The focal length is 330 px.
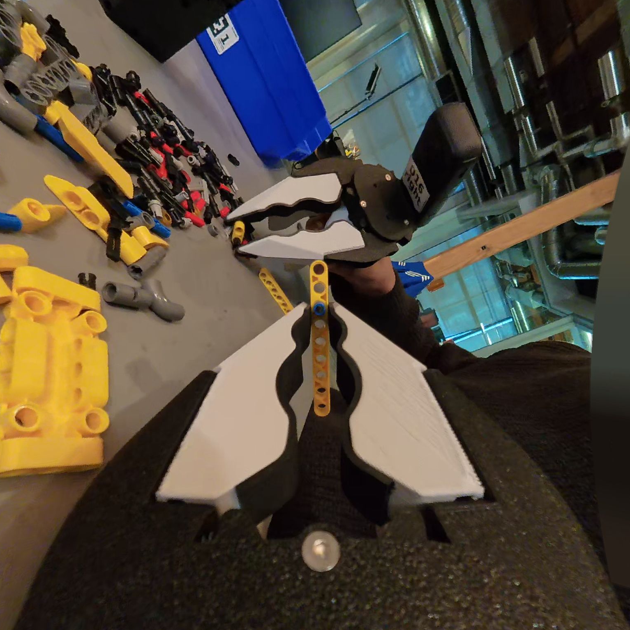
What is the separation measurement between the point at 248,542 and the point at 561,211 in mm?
3219

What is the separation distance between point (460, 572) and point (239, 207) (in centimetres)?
27.6

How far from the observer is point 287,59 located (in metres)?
0.412

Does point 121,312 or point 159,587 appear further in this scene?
point 121,312

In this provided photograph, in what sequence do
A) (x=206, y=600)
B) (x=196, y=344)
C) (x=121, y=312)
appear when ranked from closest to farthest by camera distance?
1. (x=206, y=600)
2. (x=121, y=312)
3. (x=196, y=344)

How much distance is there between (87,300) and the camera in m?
0.109

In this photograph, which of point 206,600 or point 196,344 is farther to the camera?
point 196,344

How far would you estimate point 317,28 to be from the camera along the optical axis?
4.853m

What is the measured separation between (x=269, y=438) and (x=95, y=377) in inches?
2.41

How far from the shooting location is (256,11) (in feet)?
1.308

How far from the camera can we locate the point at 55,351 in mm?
97

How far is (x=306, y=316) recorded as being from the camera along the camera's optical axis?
0.124m

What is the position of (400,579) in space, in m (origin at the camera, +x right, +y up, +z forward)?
(0.013, -0.039, 0.045)

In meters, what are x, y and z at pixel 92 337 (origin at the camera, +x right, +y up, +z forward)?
(-0.070, -0.008, 0.106)

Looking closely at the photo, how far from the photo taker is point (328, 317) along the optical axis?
0.136 metres

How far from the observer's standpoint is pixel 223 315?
19.8 cm

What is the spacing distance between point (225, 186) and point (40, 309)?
21.2 cm

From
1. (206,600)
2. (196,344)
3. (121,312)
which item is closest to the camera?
(206,600)

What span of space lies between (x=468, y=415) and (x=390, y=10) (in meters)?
7.048

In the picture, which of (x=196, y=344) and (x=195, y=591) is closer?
(x=195, y=591)

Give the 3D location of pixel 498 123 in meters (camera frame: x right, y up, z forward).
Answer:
(2.380, 2.446, 4.442)

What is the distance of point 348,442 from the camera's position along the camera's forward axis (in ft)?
0.236

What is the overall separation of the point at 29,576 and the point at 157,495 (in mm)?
41
